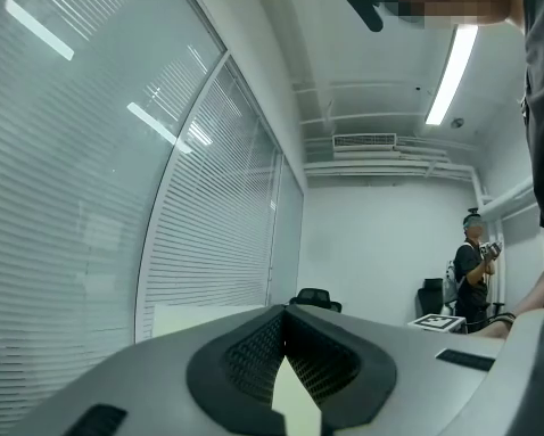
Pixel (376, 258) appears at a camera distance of 2.10m.
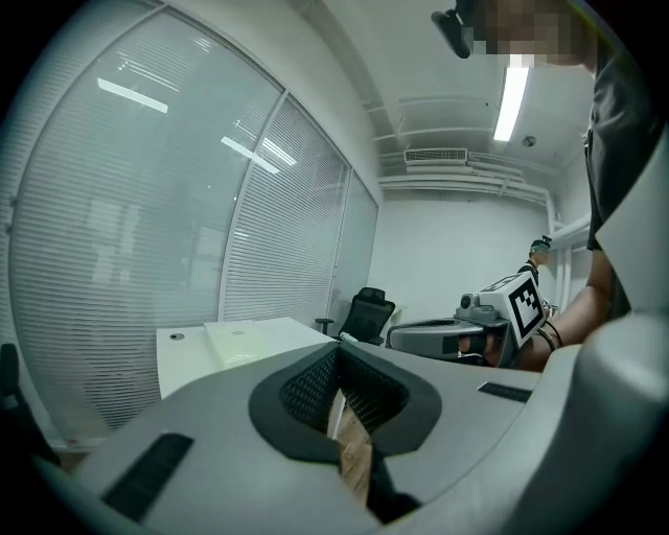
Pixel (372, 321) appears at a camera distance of 1.57m.
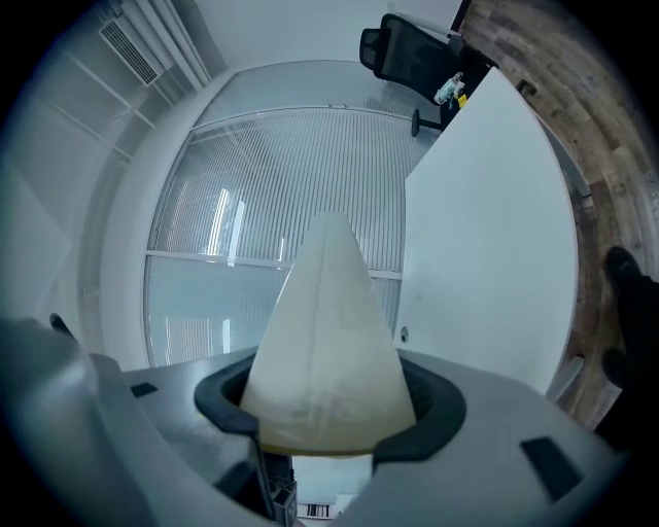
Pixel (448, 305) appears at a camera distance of 0.35m.
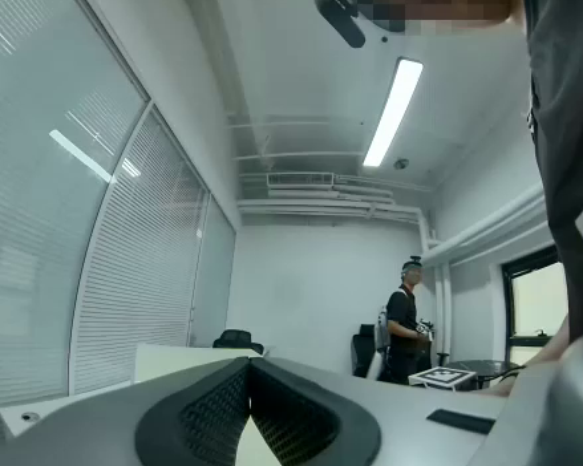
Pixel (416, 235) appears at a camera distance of 3.25m.
